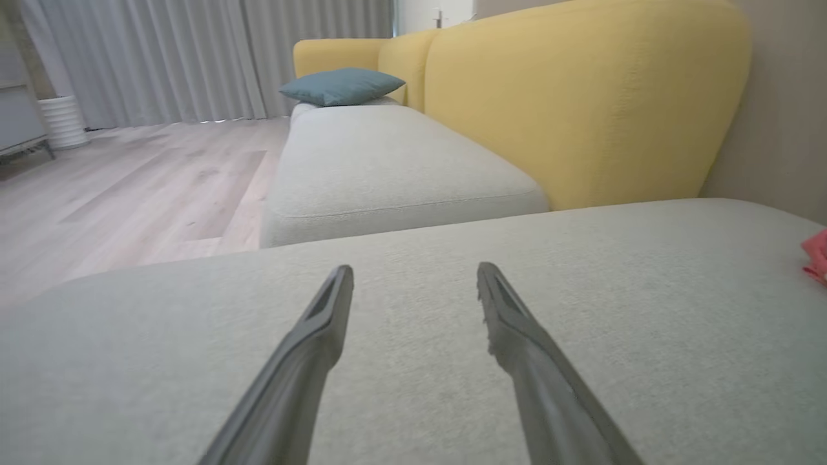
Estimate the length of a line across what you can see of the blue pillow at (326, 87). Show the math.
Real size ≈ 65.3 cm
Endpoints: (279, 90), (404, 83)
Size in pixels = sqrt((404 - 279)^2 + (90 - 83)^2) = 125 px
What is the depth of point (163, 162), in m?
1.935
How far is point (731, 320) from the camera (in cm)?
24.0
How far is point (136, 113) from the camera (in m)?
2.964
